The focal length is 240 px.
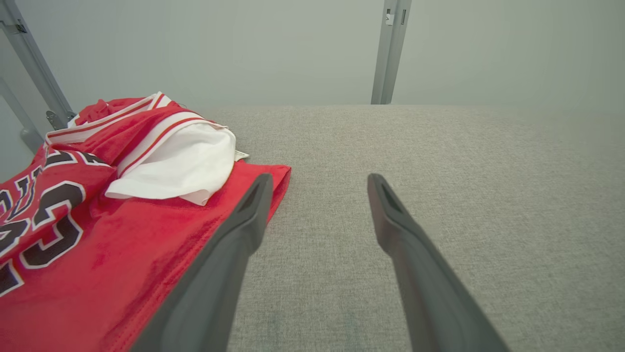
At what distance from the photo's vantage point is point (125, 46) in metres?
0.616

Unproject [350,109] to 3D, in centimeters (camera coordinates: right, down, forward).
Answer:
(6.7, -10.3, 41.7)

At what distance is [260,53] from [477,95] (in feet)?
2.216

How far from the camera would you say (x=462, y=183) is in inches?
9.73

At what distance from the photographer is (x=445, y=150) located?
0.295 m

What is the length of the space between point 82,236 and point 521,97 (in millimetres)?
1074

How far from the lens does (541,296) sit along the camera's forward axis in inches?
6.41

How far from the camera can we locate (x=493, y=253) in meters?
0.187

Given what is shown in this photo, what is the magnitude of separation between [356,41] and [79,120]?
608mm

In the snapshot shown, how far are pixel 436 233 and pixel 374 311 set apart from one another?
8.7 cm

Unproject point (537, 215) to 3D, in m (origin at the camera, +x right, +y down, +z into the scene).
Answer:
(0.210, 0.044, 0.214)

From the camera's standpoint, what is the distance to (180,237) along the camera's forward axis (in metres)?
0.165

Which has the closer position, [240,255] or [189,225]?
[240,255]

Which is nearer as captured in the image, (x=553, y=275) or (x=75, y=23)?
(x=553, y=275)

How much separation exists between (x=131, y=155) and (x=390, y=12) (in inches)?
25.90

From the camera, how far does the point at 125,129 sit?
22.8 centimetres

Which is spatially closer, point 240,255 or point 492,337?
point 492,337

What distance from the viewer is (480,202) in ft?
0.743

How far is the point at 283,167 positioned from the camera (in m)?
0.243

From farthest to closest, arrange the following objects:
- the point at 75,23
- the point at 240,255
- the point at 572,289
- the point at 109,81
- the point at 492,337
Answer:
the point at 109,81, the point at 75,23, the point at 572,289, the point at 240,255, the point at 492,337

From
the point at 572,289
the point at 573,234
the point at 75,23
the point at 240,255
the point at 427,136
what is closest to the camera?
the point at 240,255

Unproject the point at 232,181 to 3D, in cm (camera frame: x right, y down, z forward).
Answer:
(-7.6, 1.2, 23.1)

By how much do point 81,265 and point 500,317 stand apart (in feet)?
0.973
